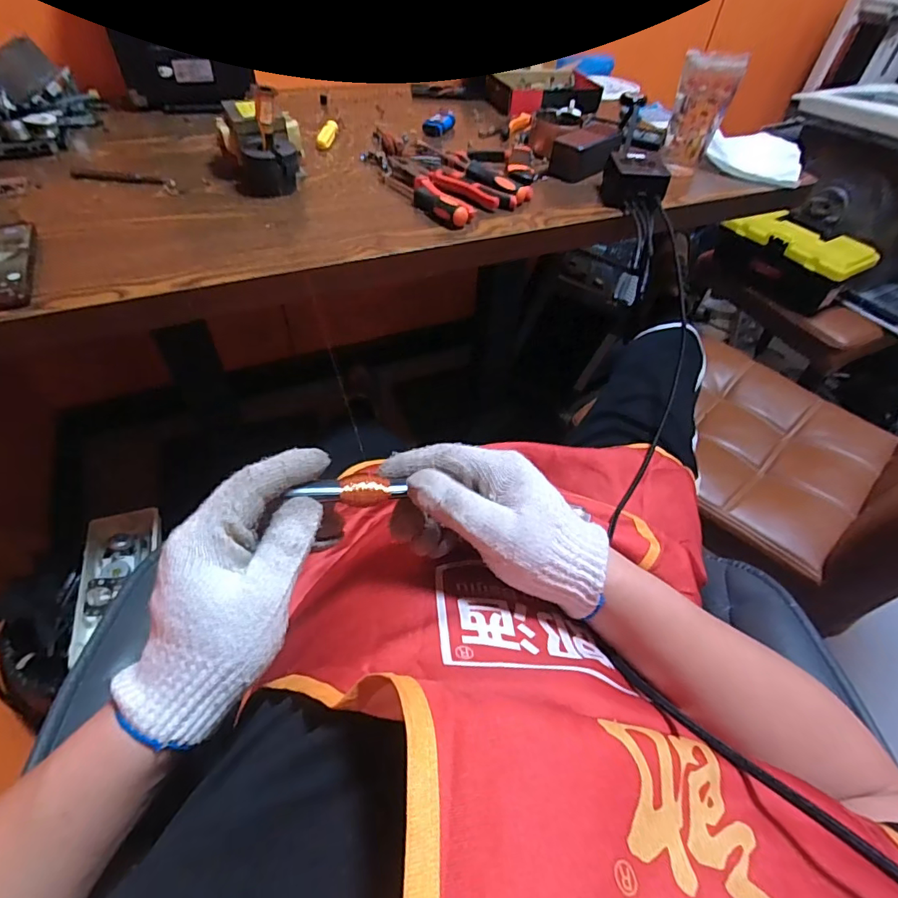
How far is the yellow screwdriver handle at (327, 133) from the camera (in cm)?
78.2
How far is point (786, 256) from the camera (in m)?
1.067
